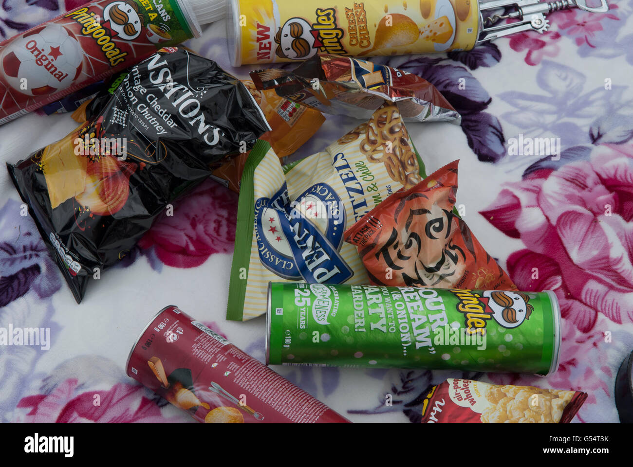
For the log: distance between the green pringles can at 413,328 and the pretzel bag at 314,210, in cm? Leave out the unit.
14.4
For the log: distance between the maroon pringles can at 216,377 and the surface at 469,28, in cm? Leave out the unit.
43.9
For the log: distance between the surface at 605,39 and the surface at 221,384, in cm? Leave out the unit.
54.9
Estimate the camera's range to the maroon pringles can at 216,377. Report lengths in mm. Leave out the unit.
771
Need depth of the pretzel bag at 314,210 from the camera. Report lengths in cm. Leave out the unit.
81.5
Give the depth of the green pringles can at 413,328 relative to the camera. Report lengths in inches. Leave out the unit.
30.3
